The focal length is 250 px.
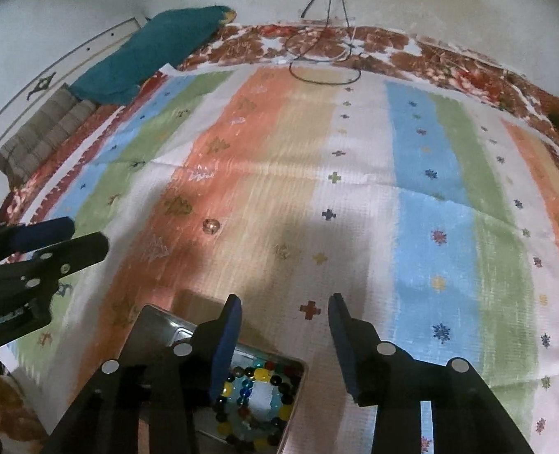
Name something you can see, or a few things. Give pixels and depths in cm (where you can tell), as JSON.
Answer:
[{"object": "black-and-yellow bracelet", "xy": [259, 408]}, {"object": "metal tray", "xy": [154, 326], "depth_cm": 19.0}]

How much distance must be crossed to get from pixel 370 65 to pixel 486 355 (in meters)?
0.705

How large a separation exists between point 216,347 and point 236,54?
84.2 cm

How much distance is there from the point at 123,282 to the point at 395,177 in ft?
1.230

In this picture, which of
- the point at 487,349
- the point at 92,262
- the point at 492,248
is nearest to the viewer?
the point at 92,262

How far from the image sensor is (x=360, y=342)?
0.080m

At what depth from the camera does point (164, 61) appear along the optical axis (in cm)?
62.9

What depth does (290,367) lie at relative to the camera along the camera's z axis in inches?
6.52

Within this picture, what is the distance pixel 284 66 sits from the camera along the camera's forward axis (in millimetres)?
566

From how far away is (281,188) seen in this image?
322mm

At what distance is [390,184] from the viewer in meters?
0.305

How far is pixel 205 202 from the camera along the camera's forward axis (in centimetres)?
32.0

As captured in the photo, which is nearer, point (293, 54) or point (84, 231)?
point (84, 231)

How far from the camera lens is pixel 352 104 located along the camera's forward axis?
1.435 ft

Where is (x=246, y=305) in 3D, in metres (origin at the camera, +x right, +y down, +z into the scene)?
(-0.033, 0.077, 0.240)

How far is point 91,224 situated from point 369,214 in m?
0.406

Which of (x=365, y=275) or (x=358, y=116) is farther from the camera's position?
(x=358, y=116)

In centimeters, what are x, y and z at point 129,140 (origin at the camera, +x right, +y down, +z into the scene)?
(-31.6, -18.6, 44.6)
